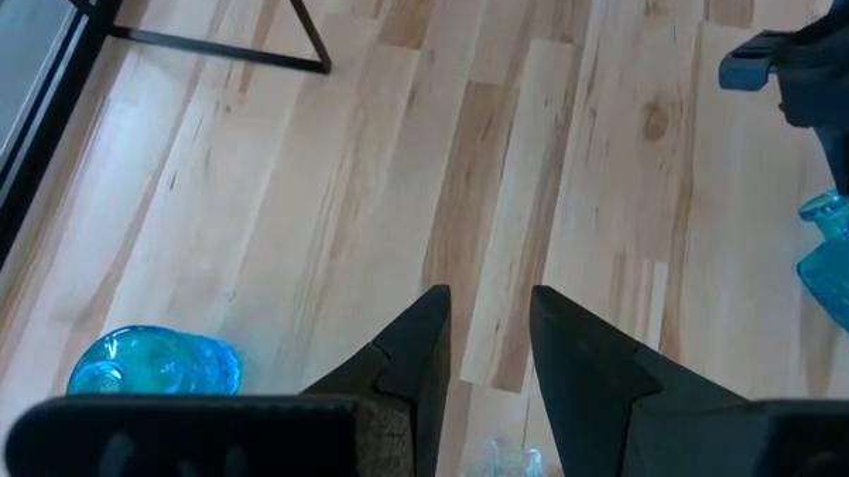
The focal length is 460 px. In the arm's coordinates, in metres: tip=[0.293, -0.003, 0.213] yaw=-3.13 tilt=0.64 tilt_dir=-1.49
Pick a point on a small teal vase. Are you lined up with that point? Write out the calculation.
Small teal vase: pixel (149, 359)
Going straight down, the gripper lands at: (487, 343)
Gap right in the image ≈ -0.189 m
Gap up in the image ≈ -0.013 m
Image right, in the arm's axes = (cos(yaw), sin(yaw)) = (cos(-3.13), sin(-3.13)) = (-1.000, -0.012)
Image up, in the arm's axes = (-sin(yaw), cos(yaw)) = (0.012, -1.000)
Move = gap right * image right + gap up * image up = -0.189 * (-1.000, -0.012) + (-0.013) * (0.012, -1.000) = (0.189, 0.015) m
New position = tip + move = (0.293, -0.003) + (0.189, 0.015) = (0.482, 0.012) m
Distance to move = sqrt(0.189^2 + 0.015^2) = 0.190 m
Lined up (within 0.02 m)? 0.190 >= 0.02, so no
